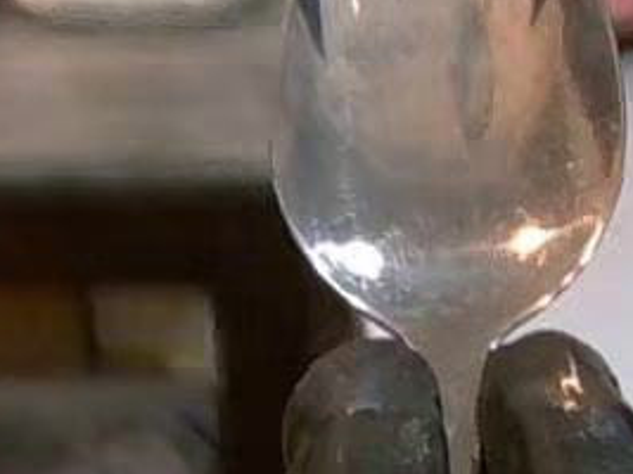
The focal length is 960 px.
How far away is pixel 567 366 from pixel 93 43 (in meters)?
0.84

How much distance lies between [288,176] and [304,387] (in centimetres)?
4.0

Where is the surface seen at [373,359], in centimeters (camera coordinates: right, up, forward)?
(0.5, -1.2, 9.0)

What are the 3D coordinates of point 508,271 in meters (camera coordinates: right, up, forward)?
(0.023, -0.004, 0.115)

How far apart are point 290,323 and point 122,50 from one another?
1.128ft

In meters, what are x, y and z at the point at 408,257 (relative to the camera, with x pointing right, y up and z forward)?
(0.011, -0.002, 0.118)

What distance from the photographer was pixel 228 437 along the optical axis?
26.91 inches

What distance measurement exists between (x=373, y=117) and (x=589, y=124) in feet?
0.09

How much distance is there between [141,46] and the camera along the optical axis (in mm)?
873

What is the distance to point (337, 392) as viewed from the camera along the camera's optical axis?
0.08 m

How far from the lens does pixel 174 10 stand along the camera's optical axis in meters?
0.90

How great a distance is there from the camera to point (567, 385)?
0.265 feet

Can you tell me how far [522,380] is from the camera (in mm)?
83

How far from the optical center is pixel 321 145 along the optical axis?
12.4 cm

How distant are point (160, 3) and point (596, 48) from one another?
0.82 m

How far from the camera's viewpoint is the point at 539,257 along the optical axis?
0.379 feet

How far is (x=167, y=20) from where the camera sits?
90.5 centimetres
